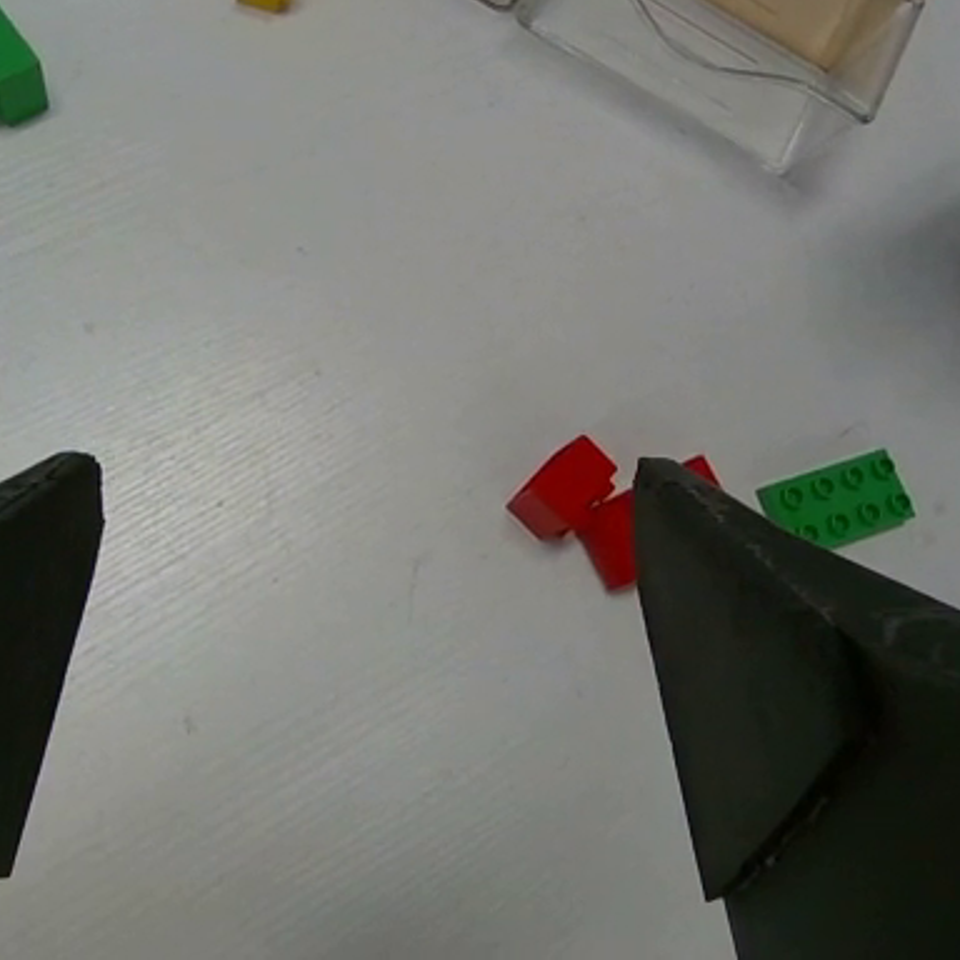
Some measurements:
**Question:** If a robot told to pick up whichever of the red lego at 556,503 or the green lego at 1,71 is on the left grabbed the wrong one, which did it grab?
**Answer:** the red lego

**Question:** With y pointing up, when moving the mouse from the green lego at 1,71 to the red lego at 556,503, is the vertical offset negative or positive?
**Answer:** negative

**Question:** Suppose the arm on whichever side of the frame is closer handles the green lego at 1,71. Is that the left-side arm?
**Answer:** yes

